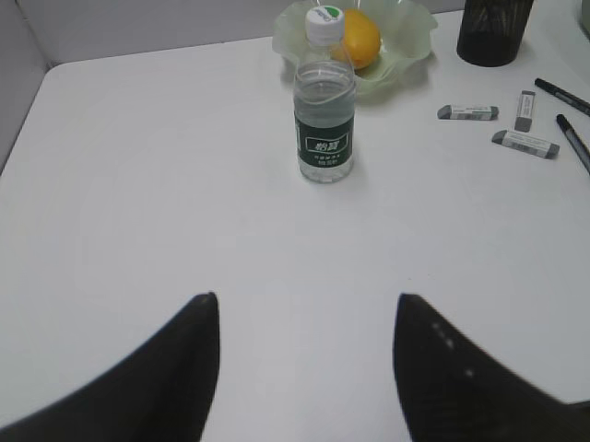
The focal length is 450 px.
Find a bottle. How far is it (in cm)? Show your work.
Location: (324, 89)
Endpoints: (294, 94), (354, 94)
Span in the image = 354 − 294 = 60 px
Real span ≈ 5.5 cm
Depth = focal length × real span / span in the image = 450 × 5.5 / 60 = 41.2 cm
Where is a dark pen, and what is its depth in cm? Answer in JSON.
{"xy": [570, 133], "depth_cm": 49.3}
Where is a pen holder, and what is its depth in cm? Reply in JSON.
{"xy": [494, 23], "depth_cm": 56.3}
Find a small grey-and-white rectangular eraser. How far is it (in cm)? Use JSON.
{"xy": [519, 142], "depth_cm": 48.7}
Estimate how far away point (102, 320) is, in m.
0.391
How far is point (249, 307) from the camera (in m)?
0.390
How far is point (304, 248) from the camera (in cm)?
42.7
